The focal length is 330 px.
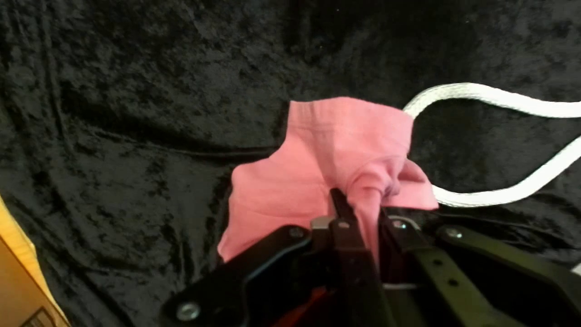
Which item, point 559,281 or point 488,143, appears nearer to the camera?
point 559,281

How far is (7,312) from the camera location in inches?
10.94

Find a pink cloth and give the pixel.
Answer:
(272,195)

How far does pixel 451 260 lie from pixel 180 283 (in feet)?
0.945

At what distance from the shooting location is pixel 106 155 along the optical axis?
11.78 inches

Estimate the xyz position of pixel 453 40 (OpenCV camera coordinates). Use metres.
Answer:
(0.143, -0.111, 0.296)

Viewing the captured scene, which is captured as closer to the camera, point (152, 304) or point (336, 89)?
point (336, 89)

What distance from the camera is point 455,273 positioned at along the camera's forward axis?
0.303 feet

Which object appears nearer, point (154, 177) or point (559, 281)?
point (559, 281)

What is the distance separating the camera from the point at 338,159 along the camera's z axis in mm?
166

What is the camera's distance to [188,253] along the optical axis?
1.047 ft

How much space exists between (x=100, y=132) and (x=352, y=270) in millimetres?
281

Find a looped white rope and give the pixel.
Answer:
(494, 98)

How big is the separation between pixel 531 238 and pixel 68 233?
1.433 ft

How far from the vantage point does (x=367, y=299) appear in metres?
0.081

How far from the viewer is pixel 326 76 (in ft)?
0.973

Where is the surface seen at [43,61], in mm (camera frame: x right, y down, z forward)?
(-211, -88, 283)

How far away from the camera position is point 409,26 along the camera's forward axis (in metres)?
0.292

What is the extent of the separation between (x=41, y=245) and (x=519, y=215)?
446 millimetres
